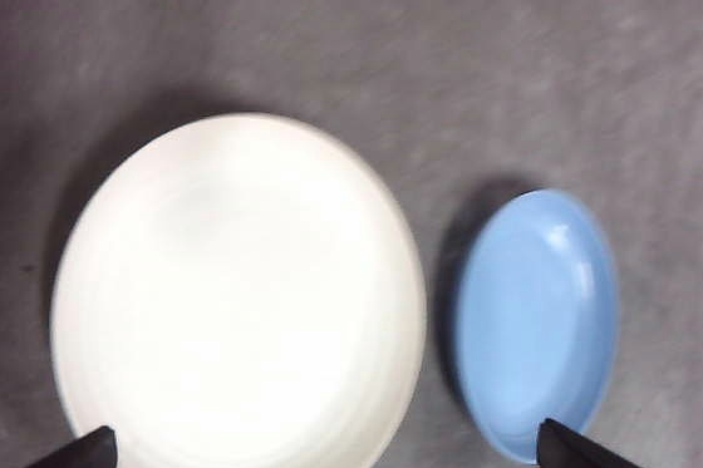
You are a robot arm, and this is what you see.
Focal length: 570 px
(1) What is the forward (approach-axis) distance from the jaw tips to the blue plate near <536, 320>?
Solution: 12.0 inches
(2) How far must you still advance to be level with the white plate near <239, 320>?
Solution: 6.6 inches
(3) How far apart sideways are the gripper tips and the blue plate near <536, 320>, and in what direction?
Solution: Right: 6.3 inches
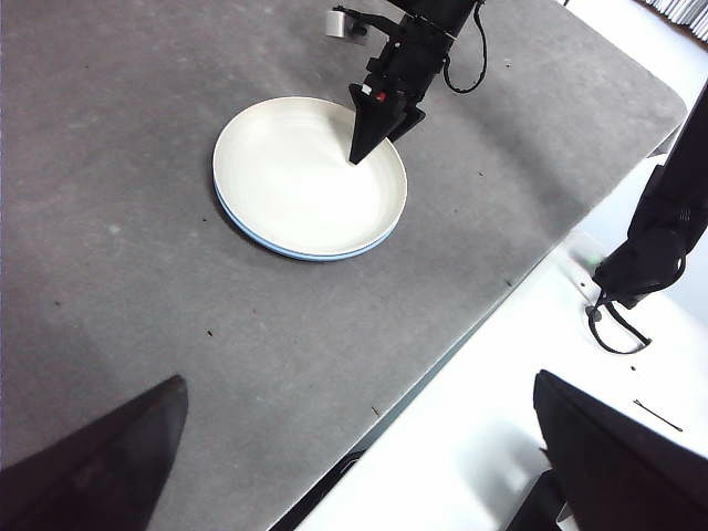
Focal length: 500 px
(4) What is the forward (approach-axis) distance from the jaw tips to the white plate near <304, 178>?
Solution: 17.4 inches
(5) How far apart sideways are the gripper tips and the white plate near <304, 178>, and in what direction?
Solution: Left: 2.5 inches
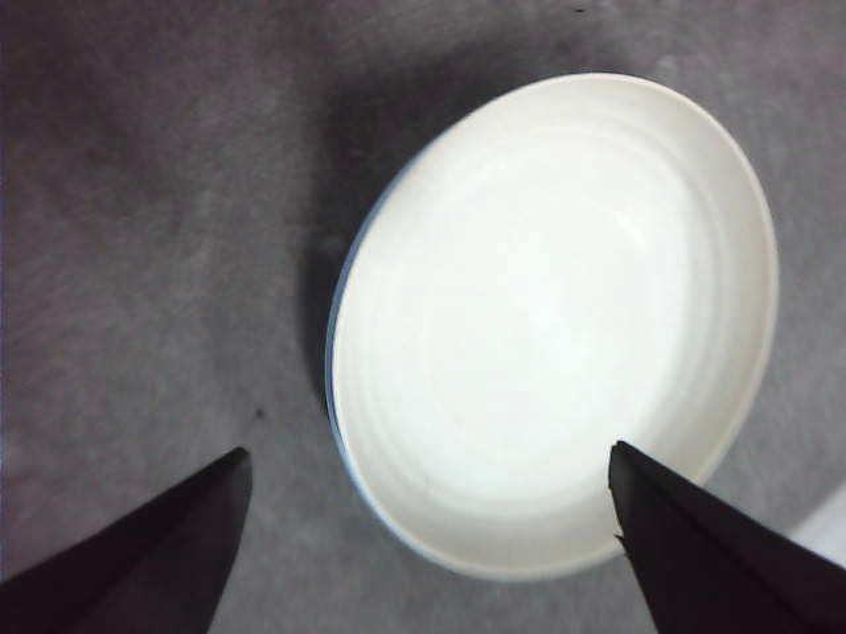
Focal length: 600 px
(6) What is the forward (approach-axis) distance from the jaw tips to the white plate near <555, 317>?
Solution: 5.5 inches
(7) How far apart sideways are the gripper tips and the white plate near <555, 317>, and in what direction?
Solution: Right: 2.1 inches
